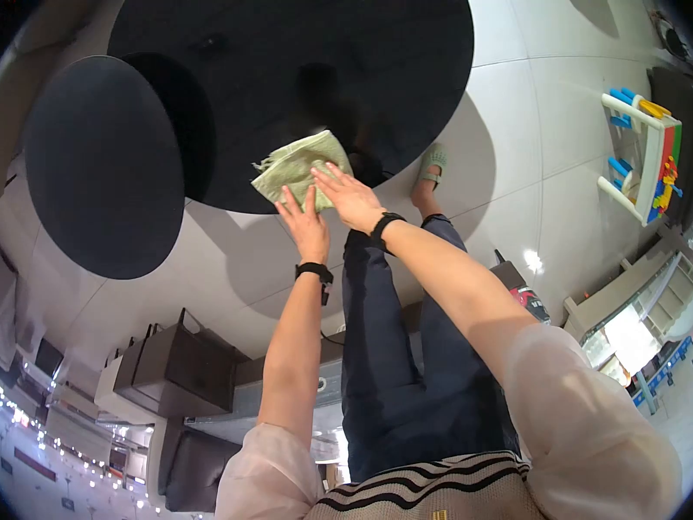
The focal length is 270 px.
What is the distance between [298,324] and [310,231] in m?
0.197

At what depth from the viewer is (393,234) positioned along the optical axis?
0.377 meters

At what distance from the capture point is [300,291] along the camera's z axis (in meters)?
0.416

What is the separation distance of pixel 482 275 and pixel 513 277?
97.5 cm

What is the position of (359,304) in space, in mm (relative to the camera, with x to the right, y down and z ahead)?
(29, 103, 616)

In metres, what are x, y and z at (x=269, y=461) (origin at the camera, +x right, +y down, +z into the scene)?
(-0.074, 0.189, 0.191)

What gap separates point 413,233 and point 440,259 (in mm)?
66

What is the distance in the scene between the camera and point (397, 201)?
3.465ft

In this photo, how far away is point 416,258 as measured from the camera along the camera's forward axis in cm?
33.0

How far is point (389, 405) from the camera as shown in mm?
438

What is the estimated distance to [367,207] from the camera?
0.451 meters

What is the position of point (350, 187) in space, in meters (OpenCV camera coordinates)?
(0.008, -0.134, 0.484)

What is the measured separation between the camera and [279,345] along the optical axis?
0.336m

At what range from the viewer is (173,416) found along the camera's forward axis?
1430mm

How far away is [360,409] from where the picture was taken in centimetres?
46.3

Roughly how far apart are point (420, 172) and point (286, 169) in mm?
576
